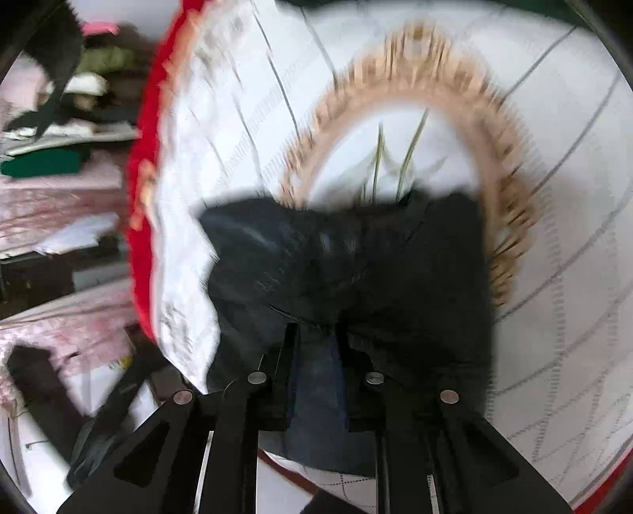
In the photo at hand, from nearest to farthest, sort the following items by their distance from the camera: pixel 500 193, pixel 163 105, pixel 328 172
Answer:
pixel 500 193, pixel 328 172, pixel 163 105

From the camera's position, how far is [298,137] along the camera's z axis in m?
0.207

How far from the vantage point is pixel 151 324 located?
0.523 metres

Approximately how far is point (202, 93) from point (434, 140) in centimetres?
35.8

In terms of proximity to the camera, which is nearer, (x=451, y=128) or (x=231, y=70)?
(x=451, y=128)

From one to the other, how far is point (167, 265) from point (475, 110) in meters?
0.510

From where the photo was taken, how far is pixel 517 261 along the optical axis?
12.5 cm

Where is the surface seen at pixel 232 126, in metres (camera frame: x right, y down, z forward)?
(-0.105, -0.173, 0.255)

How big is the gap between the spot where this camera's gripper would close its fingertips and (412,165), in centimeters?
13.3

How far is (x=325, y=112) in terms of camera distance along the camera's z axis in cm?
18.8

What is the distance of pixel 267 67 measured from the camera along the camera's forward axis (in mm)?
212

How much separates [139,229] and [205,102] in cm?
39.3

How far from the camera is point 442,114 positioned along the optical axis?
136 mm

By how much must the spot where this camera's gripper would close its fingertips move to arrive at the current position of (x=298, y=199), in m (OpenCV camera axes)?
(-0.019, -0.099, 0.090)

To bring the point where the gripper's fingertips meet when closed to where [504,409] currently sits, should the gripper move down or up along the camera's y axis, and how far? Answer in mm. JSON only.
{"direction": "down", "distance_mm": 85}

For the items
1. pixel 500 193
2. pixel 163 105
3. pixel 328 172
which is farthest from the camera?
pixel 163 105

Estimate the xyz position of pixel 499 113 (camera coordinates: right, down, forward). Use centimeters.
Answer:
(12.6, -10.7, 11.0)

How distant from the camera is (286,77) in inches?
7.92

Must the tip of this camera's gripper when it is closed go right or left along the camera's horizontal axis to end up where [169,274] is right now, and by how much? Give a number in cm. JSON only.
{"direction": "left", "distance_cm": 28.6}

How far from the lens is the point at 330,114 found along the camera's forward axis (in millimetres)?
185

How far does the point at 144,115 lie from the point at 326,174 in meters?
0.593

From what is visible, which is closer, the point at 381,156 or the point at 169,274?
the point at 381,156

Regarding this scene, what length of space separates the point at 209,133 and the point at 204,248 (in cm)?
16.5

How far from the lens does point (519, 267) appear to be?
125 millimetres

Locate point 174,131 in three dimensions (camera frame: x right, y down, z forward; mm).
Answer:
(-264, -251, 346)

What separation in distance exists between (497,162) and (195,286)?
1.292ft

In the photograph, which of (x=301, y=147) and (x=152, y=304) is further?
(x=152, y=304)
